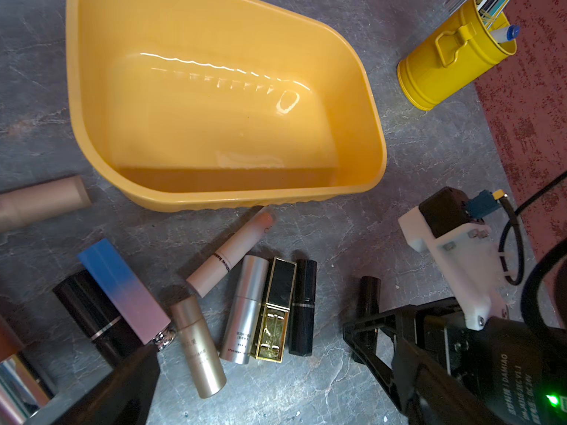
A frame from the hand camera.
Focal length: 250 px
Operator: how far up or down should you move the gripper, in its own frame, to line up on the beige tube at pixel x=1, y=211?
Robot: Up: 2.4 centimetres.
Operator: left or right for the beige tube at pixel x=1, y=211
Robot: Left.
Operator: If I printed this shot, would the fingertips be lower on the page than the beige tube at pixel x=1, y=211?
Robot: Yes.
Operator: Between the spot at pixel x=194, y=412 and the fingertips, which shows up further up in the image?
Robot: The fingertips.
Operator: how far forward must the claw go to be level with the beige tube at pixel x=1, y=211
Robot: 7.1 centimetres.
